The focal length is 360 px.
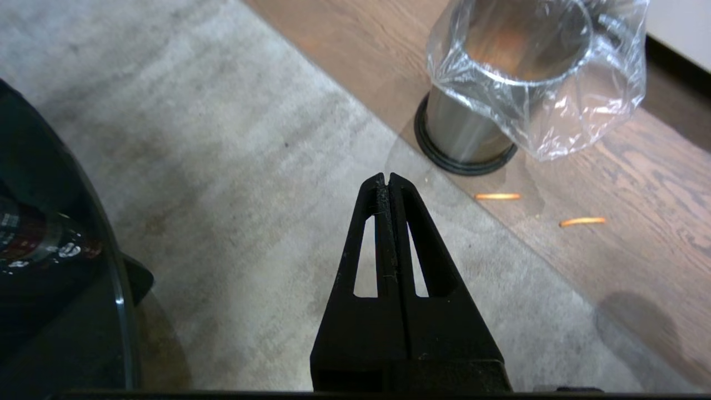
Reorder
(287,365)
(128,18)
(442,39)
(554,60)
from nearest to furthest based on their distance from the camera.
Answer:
1. (442,39)
2. (554,60)
3. (287,365)
4. (128,18)

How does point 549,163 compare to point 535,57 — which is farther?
point 549,163

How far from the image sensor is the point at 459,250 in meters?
0.73

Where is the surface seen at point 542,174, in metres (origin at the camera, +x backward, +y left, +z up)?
(-0.778, -0.407, 0.072)

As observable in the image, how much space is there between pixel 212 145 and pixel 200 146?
0.03 meters

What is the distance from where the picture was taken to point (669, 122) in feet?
2.61

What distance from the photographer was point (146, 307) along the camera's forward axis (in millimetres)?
726

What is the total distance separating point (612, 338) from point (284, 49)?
0.95 meters

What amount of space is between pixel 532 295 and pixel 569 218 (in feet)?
0.61

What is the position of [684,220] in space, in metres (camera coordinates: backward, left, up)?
(-0.733, -0.678, -0.026)

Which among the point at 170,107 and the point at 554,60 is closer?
the point at 554,60

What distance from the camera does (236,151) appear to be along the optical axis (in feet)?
2.69

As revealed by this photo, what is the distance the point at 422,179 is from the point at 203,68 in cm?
60.8

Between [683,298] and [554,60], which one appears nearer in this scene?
[554,60]

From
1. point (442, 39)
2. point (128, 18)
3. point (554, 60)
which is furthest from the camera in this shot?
point (128, 18)

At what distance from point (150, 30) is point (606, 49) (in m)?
1.02

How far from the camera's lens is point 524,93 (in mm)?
485

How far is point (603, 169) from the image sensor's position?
0.77 meters

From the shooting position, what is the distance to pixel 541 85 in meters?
0.48

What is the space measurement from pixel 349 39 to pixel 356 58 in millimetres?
60

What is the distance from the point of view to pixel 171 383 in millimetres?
681

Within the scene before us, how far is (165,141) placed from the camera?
836 mm

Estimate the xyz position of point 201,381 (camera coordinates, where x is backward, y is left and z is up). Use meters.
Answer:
(-0.682, 0.293, -0.330)
